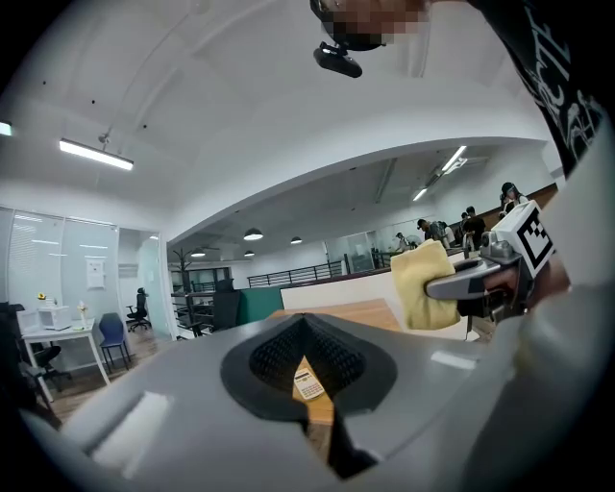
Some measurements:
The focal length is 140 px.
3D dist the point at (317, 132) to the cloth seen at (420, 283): 198cm
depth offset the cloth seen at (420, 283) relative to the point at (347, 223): -522cm
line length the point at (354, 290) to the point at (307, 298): 45cm
